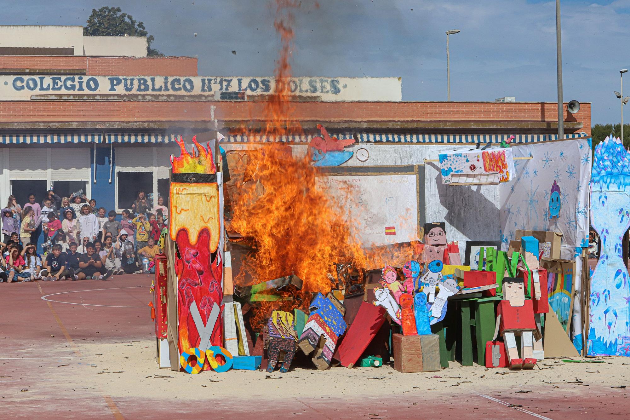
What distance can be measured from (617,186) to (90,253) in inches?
643

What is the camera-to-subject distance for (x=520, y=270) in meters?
10.0

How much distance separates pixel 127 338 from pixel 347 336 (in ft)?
13.6

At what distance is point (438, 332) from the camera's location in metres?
9.73

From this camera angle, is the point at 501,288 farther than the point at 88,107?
No

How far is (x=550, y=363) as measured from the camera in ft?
32.7

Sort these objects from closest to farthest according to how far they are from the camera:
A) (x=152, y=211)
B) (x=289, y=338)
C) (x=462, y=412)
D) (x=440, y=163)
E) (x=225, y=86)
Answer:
(x=462, y=412), (x=289, y=338), (x=440, y=163), (x=152, y=211), (x=225, y=86)

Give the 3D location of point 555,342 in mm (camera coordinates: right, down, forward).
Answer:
(3432, 1884, 10344)

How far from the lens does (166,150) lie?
2602cm

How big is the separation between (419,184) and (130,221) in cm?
1286

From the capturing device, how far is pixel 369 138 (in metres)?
26.3

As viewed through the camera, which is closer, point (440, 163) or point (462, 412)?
point (462, 412)

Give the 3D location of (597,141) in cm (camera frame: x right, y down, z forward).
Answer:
(2416, -585, 6200)

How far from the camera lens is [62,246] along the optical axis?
75.8 feet

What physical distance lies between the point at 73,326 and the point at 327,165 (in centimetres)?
557

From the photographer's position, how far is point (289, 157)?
11.5 meters

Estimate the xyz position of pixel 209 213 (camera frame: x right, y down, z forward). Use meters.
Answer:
(-1.41, 0.04, 9.68)

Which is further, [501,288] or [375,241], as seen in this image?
[375,241]

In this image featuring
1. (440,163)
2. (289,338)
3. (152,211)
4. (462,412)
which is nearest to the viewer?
(462,412)

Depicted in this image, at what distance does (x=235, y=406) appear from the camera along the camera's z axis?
7.62 m

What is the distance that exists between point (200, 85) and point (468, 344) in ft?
76.5

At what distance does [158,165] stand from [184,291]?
1714 centimetres

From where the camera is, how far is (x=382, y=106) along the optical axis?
93.7ft
